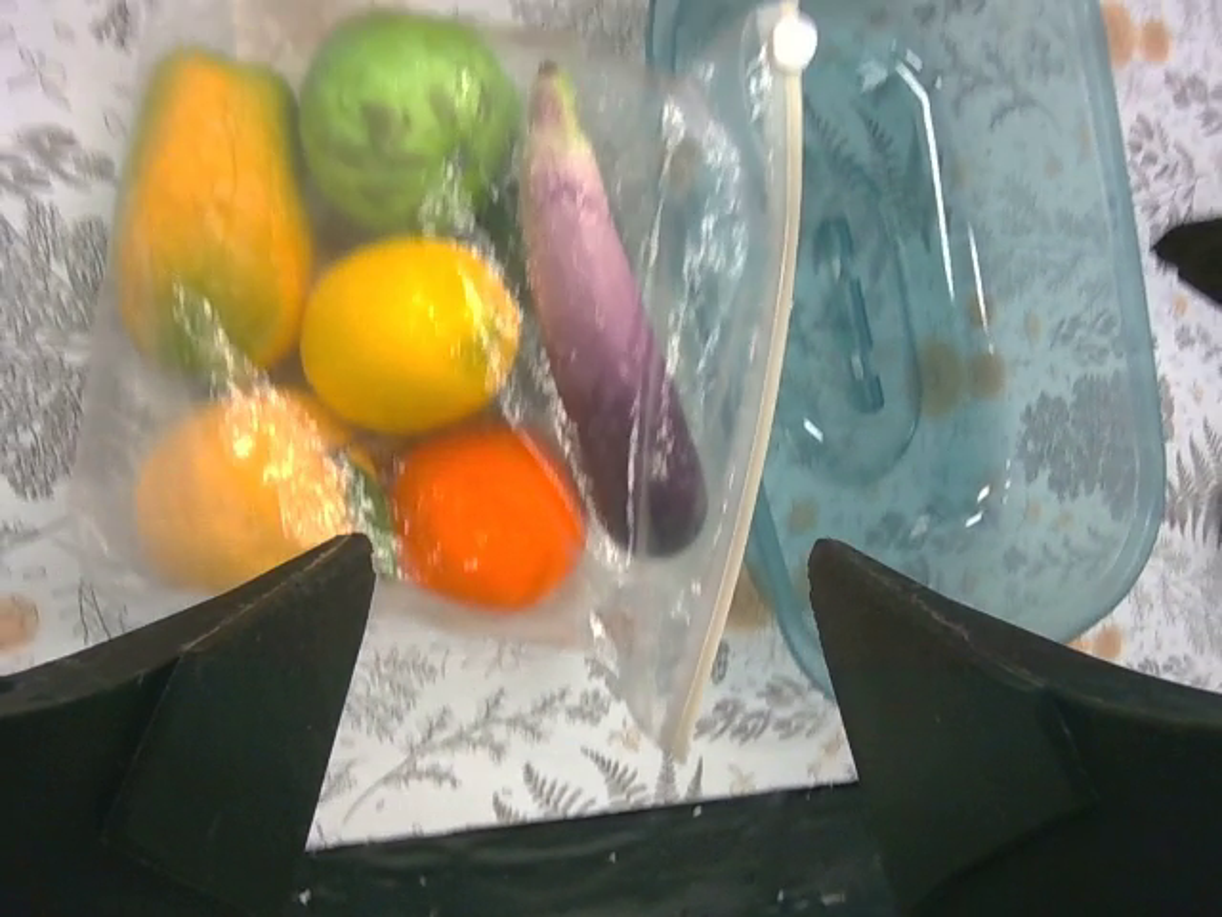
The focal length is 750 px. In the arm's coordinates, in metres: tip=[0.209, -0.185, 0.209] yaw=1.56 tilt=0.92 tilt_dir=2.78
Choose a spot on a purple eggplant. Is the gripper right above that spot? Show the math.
Purple eggplant: pixel (604, 354)
Spot straight below the gripper: (452, 506)
Offset right in the image ≈ 0.042 m
Offset up in the image ≈ 0.050 m
Image right, in the arm's axes = (cos(yaw), sin(yaw)) = (cos(1.56), sin(1.56)) = (0.011, 1.000)
Image up, in the arm's axes = (-sin(yaw), cos(yaw)) = (-1.000, 0.011)
Move = offset right × image right + offset up × image up = 0.042 × (0.011, 1.000) + 0.050 × (-1.000, 0.011) = (-0.050, 0.043) m
Target = tip + move = (0.209, -0.185) + (-0.050, 0.043) = (0.159, -0.142) m
Distance to move = √((-0.050)² + 0.043²) = 0.066 m
Lined up (within 0.02 m)? 0.066 ≥ 0.02, so no
